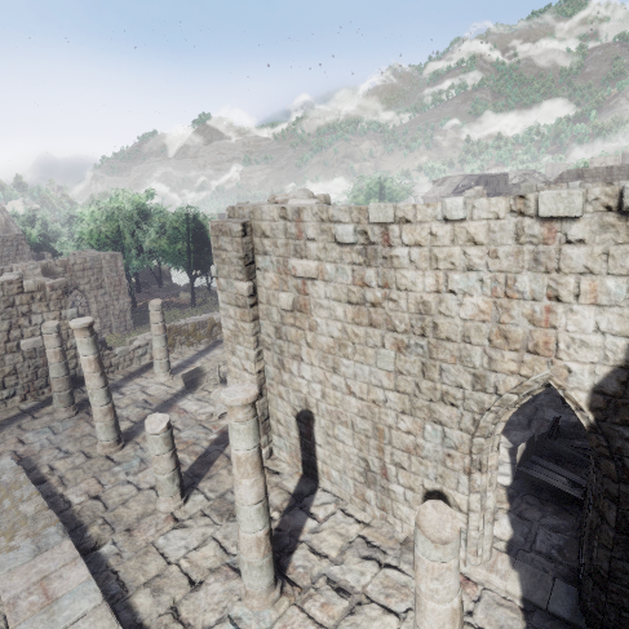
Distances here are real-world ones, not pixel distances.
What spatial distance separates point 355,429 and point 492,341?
12.8ft

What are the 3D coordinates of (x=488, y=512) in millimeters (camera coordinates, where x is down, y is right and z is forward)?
(3572, 3195, 7789)

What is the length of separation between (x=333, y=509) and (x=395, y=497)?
1.67 metres

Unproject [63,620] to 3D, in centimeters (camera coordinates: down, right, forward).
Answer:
(501, -413, 742)

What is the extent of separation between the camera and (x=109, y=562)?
8875mm

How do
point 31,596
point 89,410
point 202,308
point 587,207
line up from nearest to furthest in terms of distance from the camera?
1. point 587,207
2. point 31,596
3. point 89,410
4. point 202,308

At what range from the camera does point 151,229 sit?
34.5m

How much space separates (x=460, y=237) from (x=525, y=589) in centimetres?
623

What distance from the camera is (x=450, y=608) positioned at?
4818mm

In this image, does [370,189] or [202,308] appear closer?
[202,308]

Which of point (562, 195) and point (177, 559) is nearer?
point (562, 195)

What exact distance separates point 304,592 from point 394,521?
92.7 inches

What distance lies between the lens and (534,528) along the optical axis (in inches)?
349

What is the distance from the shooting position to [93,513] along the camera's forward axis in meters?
10.2

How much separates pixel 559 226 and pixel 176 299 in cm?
4224

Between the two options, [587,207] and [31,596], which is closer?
[587,207]

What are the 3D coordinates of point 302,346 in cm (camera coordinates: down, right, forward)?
(72, -26, 985)

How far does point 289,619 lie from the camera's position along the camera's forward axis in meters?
7.53

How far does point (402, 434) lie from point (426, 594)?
377cm

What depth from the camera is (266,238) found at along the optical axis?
384 inches

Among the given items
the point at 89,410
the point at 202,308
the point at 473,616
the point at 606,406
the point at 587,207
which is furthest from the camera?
the point at 202,308

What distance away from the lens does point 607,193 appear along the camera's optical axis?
517 centimetres

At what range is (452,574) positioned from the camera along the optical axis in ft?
15.5
